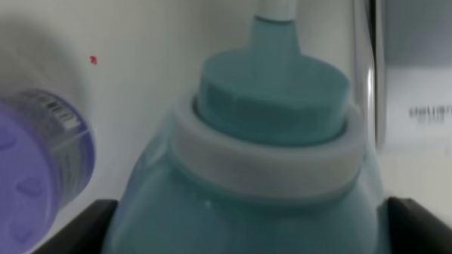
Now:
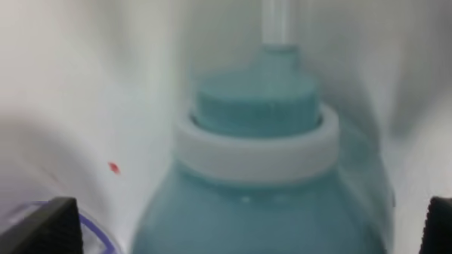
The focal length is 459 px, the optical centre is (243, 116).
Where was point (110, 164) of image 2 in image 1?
[90, 57]
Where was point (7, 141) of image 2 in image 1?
[6, 36]
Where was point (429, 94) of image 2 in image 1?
[324, 3]
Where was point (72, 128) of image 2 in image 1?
[61, 26]
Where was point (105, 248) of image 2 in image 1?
[80, 123]
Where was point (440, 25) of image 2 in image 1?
out of view
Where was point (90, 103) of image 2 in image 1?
[78, 5]
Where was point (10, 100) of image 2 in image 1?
[13, 1]
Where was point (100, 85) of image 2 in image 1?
out of view
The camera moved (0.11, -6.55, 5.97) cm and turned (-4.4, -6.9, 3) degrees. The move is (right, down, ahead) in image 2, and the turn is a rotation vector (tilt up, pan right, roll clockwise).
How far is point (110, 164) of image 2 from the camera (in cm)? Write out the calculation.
Match in image 1: (90, 57)
Lens distortion: small
With the camera's turn undone = (90, 57) rotated by (4.4, 6.9, -3) degrees = (144, 30)
Shift in y = 30 - 164 = -134 px
Pixels from centre = 30 - 116 = -86 px
Depth = (focal length * move down - pixels from centre * move ahead) / shift = (459 * (-6.55) - (-86) * 5.97) / (-134) = (-3006.45 - (-513.42)) / (-134) = -2493.03 / (-134) = 18.6 cm
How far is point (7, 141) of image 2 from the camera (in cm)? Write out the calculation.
Match in image 1: (6, 36)
Lens distortion: small
With the camera's turn undone = (6, 36) rotated by (4.4, 6.9, -3) degrees = (65, 15)
Shift in y = 15 - 141 = -126 px
Pixels from centre = 15 - 116 = -101 px
Depth = (focal length * move down - pixels from centre * move ahead) / shift = (459 * (-6.55) - (-101) * 5.97) / (-126) = (-3006.45 - (-602.97)) / (-126) = -2403.48 / (-126) = 19.1 cm
